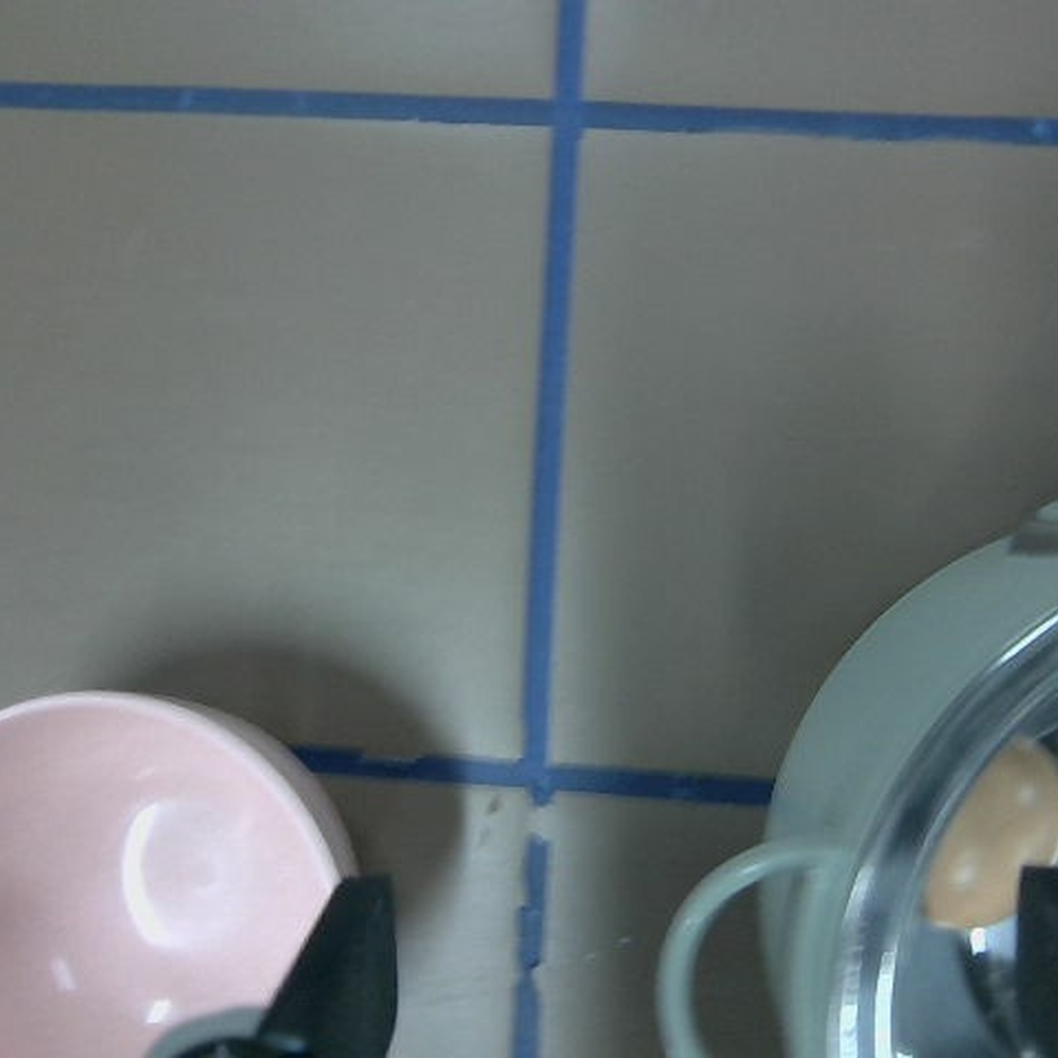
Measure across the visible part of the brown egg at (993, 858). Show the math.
True size ≈ 5.5 cm
Endpoints: (955, 926), (1051, 757)
Size in the image = √((1051 − 955)² + (926 − 757)²) = 194 px
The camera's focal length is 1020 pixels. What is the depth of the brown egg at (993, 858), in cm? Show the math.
Depth = focal length × true size ÷ size in the image = 1020 × 5.5 ÷ 194 = 28.9 cm
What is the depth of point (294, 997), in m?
0.114
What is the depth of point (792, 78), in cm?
36.4
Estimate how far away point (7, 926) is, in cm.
33.2
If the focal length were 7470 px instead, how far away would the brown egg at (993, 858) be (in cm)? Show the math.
Depth = focal length × true size ÷ size in the image = 7470 × 5.5 ÷ 194 = 211.8 cm
